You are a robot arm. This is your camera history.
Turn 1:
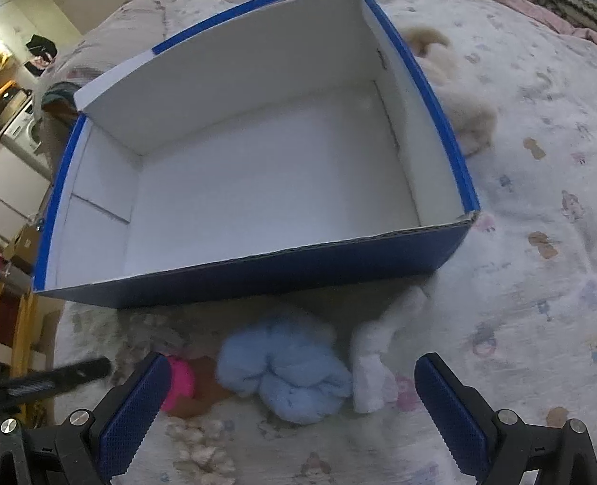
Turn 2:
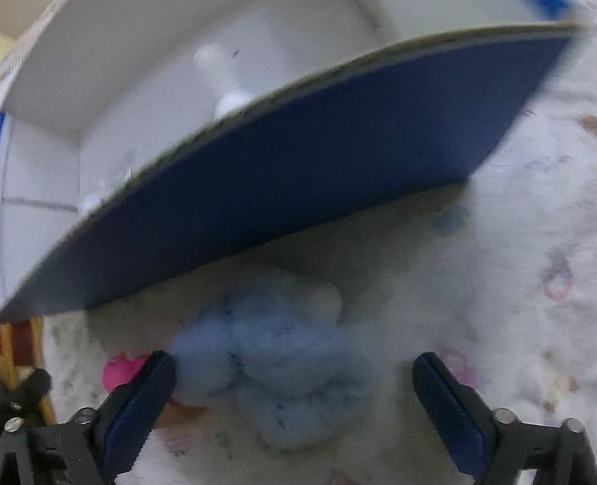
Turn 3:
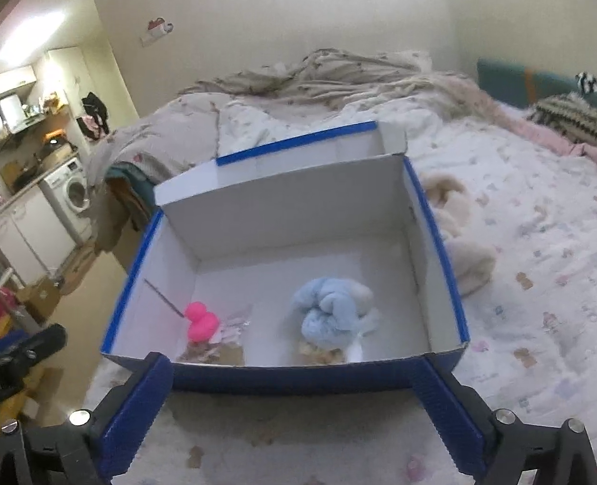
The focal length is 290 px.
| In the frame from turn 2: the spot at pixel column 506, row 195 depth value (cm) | 11 |
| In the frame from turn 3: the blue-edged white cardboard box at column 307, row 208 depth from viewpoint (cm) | 38 |
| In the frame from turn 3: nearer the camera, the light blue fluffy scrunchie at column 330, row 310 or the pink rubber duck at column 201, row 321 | light blue fluffy scrunchie |
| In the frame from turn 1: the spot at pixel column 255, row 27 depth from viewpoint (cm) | 21 |
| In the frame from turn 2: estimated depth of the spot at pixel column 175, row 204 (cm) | 6 |
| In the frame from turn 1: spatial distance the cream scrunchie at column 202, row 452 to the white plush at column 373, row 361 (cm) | 14 |
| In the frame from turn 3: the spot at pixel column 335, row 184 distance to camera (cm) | 35 |
